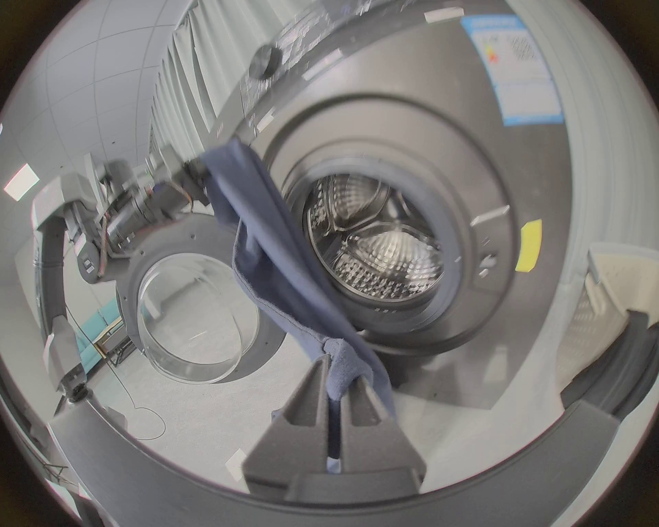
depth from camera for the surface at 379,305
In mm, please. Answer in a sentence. From the viewpoint of this photo, the surface at 379,305 is 395 millimetres away.
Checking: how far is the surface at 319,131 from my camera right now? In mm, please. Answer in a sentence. The estimated depth of the surface at 319,131 from the camera is 203 millimetres.
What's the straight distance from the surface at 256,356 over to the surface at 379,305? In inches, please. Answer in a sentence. The distance separating the surface at 256,356 and the surface at 379,305 is roughly 13.5 inches.
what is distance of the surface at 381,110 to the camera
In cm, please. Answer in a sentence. The range from the camera to the surface at 381,110 is 14.9 centimetres.
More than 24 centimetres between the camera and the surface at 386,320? Yep
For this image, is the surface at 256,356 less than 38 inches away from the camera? Yep
